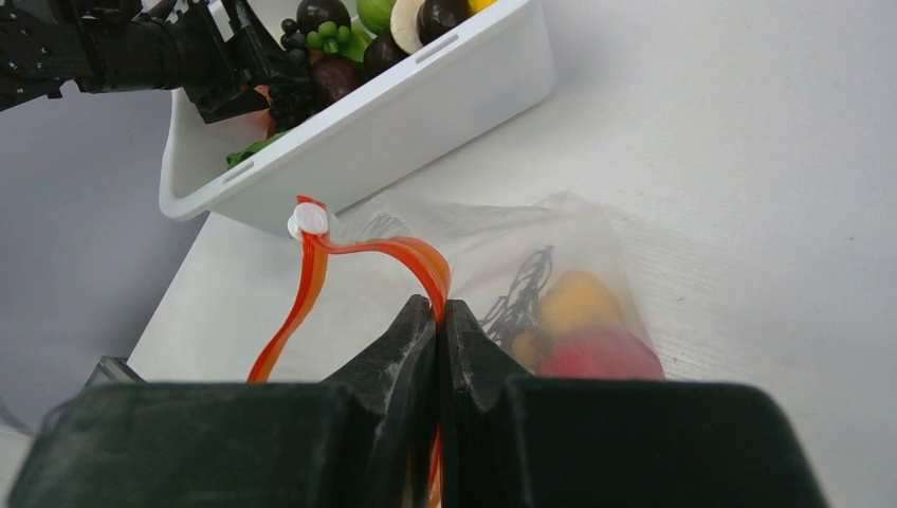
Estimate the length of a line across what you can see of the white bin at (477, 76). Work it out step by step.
Actual size ≈ 40.7 cm
Edges: (161, 182), (554, 72)
Size in pixels = √((554 - 161)² + (182 - 72)²) = 408 px
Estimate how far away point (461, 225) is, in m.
0.456
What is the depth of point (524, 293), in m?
0.386
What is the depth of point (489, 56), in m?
0.380
